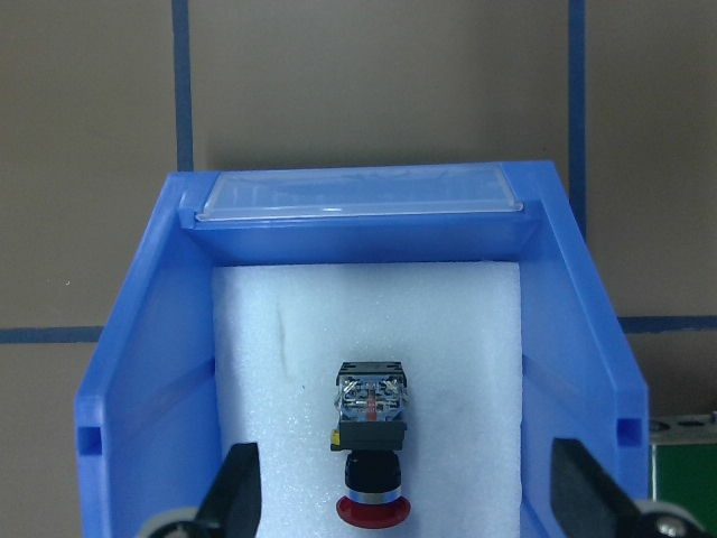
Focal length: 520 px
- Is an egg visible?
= no
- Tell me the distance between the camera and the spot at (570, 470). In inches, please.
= 5.2
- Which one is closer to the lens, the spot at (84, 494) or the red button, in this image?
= spot at (84, 494)
